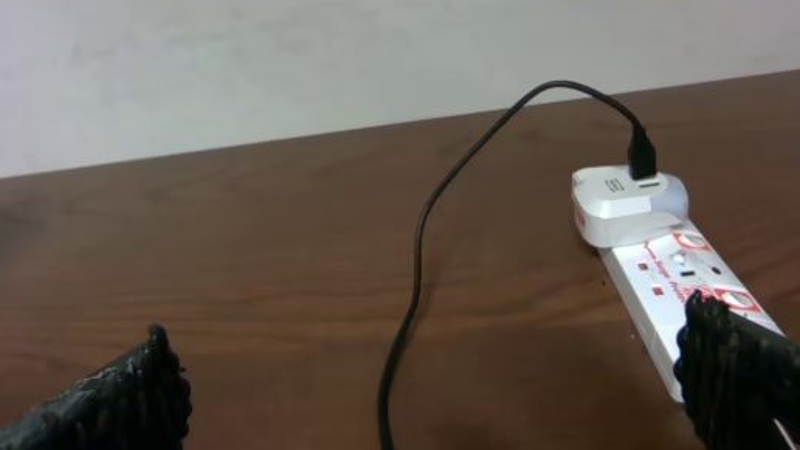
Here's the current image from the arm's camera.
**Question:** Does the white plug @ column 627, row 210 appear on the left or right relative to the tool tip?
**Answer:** right

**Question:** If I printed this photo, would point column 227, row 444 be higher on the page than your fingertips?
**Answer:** nope

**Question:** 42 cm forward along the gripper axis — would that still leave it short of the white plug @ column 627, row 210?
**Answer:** nope

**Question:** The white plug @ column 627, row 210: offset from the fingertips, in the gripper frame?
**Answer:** right 13.5 cm, down 7.7 cm, forward 21.4 cm

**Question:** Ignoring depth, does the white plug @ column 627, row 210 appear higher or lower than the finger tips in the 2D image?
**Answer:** higher

